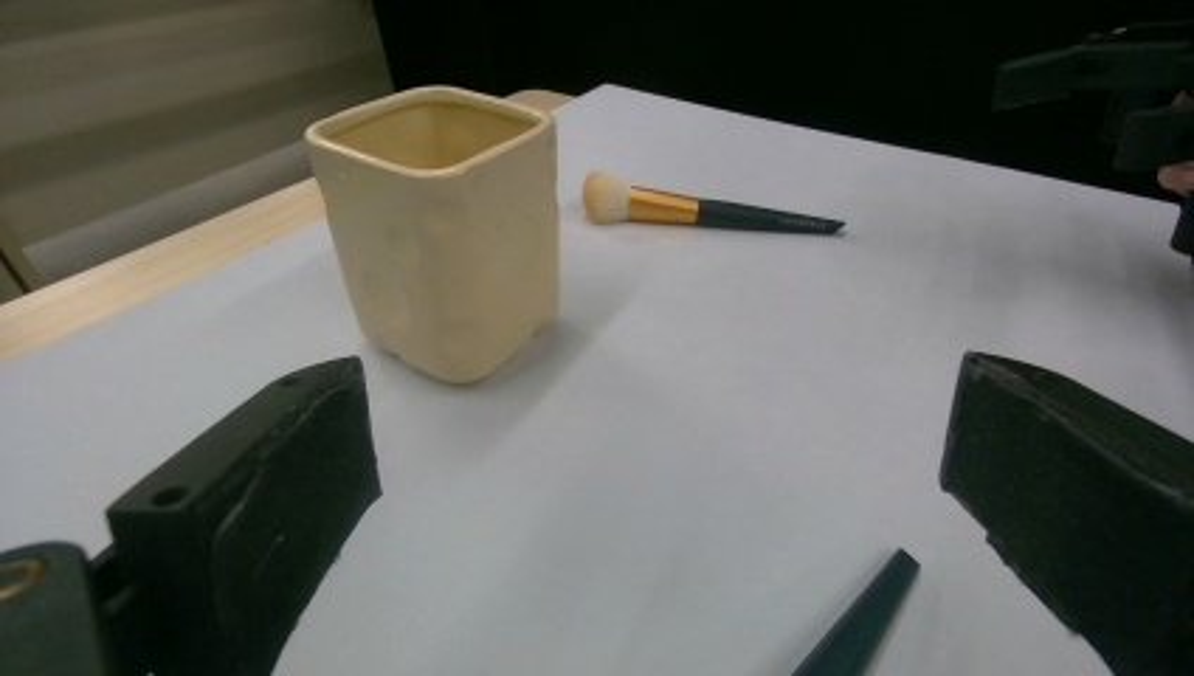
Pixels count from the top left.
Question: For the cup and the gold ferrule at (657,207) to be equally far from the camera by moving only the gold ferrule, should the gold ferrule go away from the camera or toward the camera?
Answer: toward the camera

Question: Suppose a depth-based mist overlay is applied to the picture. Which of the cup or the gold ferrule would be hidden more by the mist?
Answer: the gold ferrule

